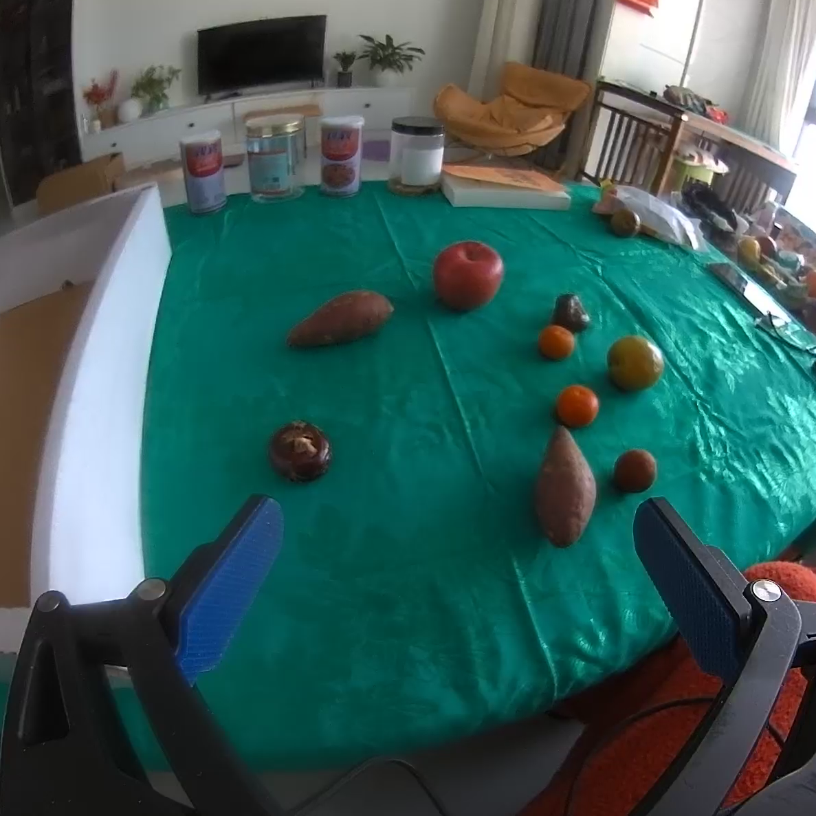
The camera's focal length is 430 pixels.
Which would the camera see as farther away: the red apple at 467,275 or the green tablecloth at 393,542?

red apple

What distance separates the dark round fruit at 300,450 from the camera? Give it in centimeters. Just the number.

25.1

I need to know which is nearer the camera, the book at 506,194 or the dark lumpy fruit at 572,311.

dark lumpy fruit

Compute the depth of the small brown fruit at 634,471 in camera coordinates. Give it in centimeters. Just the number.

27.0

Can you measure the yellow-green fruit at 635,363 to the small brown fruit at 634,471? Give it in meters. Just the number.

0.107

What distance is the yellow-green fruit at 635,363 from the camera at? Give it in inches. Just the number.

13.3

